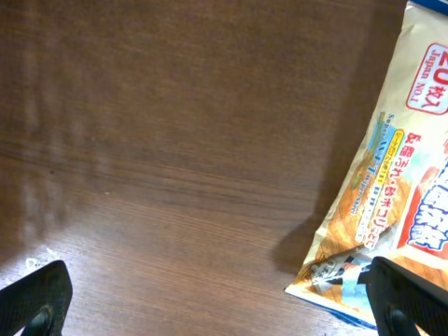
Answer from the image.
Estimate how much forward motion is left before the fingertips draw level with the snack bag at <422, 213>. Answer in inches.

3.6

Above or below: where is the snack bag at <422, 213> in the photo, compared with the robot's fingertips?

above

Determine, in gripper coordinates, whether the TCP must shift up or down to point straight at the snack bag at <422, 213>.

down

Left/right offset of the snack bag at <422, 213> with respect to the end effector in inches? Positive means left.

-5.1

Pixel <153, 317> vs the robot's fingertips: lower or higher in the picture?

lower

